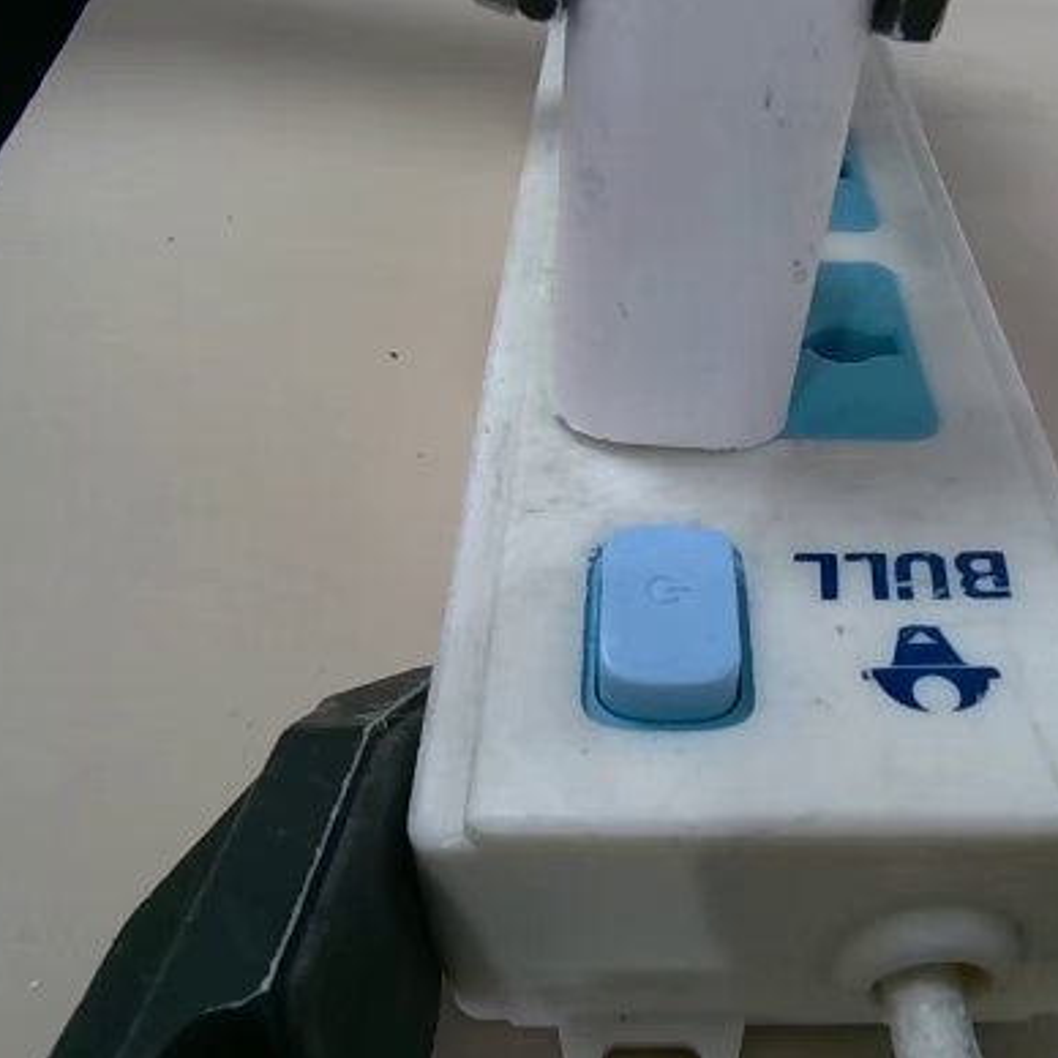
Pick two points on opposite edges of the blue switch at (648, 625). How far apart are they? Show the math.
Physical size ≈ 1.1 cm
Endpoints: (590, 625), (743, 625)
Size in pixels = 743 - 590 = 153 px
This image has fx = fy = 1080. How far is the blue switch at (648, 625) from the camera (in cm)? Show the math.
Depth = focal length * physical size / size in pixels = 1080 * 1.1 / 153 = 7.8 cm
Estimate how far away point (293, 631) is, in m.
0.115
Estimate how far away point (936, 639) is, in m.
0.081
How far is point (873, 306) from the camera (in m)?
0.113
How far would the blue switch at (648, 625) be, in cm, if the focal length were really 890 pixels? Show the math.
Depth = focal length * physical size / size in pixels = 890 * 1.1 / 153 = 6.4 cm
